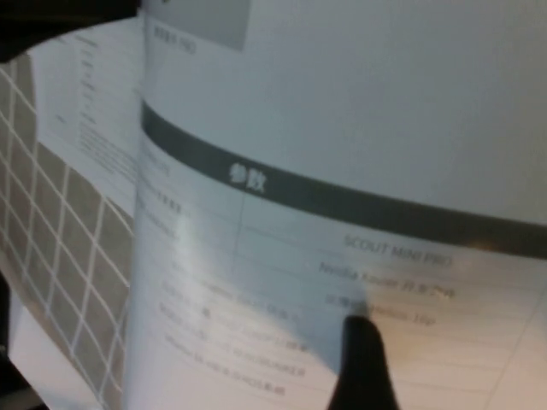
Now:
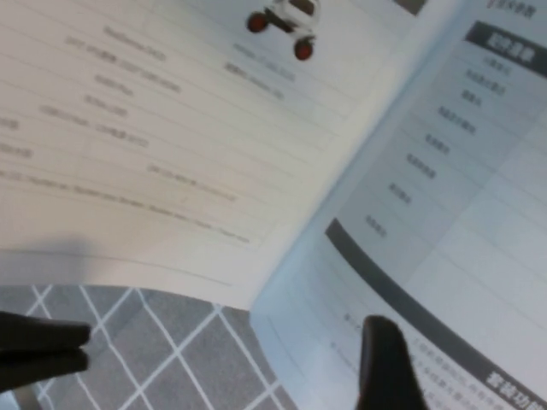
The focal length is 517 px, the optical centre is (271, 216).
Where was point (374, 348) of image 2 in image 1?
on the gripper
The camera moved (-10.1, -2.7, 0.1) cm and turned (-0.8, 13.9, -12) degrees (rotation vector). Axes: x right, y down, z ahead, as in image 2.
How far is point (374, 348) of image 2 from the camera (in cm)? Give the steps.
Match in image 1: it moves with the camera, so can't triangulate
Estimated depth ≈ 9.9 cm
